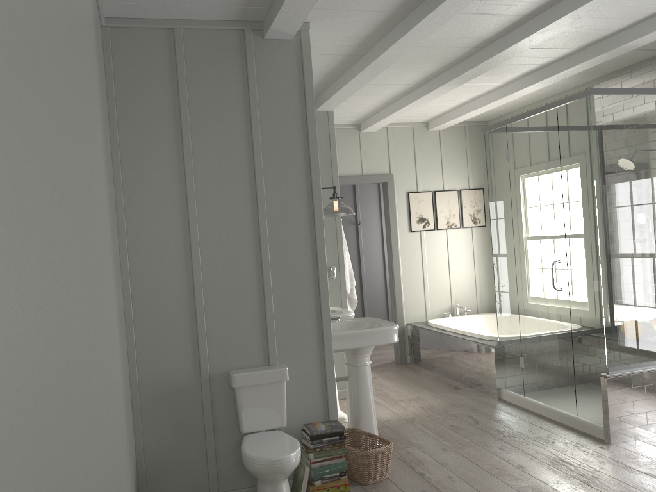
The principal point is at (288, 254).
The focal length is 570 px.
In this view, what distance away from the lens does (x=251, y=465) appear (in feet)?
9.30

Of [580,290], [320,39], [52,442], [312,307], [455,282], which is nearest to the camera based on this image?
[52,442]

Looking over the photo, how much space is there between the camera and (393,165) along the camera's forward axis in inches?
256

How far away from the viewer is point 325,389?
3394mm

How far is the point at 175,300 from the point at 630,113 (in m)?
3.25

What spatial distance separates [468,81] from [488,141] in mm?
590

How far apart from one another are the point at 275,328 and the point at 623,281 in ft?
7.88

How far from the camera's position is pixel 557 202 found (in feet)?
13.5

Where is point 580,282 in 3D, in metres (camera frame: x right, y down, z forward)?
(2.04, 0.20, 3.96)

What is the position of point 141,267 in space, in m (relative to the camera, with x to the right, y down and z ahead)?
(-0.81, 0.07, 3.13)

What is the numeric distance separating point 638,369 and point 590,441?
585 millimetres

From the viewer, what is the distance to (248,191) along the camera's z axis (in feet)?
10.8

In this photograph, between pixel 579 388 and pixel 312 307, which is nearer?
pixel 312 307

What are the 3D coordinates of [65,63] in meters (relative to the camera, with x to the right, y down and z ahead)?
(-0.48, -0.41, 1.21)

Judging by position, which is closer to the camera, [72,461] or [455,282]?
[72,461]

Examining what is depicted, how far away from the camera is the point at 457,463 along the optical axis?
363 cm

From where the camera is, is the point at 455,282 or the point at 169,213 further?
the point at 455,282

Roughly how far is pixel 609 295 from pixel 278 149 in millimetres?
2419

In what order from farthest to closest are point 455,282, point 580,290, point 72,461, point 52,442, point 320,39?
point 455,282, point 580,290, point 320,39, point 72,461, point 52,442

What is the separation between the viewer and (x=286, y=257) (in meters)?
3.34

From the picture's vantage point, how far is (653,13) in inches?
143

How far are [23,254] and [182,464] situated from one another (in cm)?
282

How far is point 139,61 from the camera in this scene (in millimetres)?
3129
